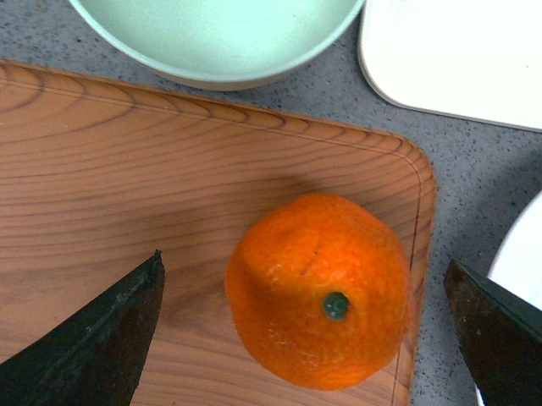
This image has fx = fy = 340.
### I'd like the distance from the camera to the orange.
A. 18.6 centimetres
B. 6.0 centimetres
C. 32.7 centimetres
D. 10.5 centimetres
D

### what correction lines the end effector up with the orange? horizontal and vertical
Right 0.4 centimetres, then down 0.5 centimetres

